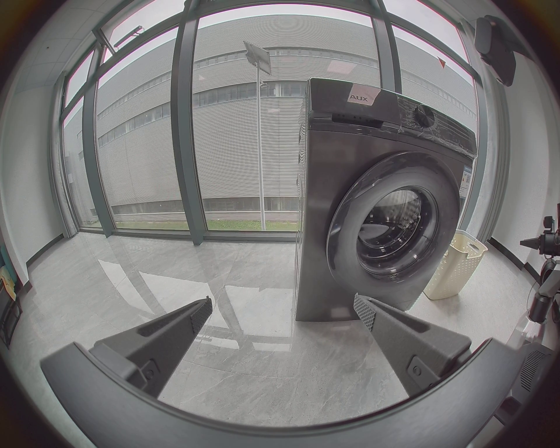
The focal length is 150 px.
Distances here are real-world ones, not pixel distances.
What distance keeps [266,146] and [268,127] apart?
0.436 ft

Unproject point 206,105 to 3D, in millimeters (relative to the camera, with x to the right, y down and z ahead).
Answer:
(-523, -851, 856)

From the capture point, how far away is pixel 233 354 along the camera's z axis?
0.462 metres

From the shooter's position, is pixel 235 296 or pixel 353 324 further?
pixel 235 296

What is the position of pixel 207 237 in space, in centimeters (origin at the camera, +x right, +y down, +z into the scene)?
(-62.5, 11.9, 123.6)

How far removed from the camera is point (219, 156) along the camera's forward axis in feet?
3.360

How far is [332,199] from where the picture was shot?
13.91 inches

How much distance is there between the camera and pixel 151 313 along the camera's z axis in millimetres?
567

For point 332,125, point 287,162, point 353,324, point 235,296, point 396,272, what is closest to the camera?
point 332,125

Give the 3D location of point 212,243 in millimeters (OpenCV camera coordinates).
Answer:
(-562, 166, 1213)

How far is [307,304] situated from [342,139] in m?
0.548

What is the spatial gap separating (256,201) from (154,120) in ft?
3.713

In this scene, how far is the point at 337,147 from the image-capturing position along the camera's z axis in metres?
0.298

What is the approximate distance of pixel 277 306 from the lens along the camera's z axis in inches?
26.96

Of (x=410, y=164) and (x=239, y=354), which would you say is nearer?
(x=410, y=164)

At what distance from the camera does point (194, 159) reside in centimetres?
101.6

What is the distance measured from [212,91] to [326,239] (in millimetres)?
1229

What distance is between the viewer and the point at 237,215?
1.230m

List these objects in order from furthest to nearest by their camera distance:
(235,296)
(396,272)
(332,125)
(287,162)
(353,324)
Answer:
(287,162) → (235,296) → (353,324) → (396,272) → (332,125)

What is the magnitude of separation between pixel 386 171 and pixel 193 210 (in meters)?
1.206

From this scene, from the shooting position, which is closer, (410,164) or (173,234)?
(410,164)

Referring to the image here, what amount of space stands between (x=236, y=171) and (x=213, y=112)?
0.482 m

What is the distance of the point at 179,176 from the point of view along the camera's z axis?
0.940 meters
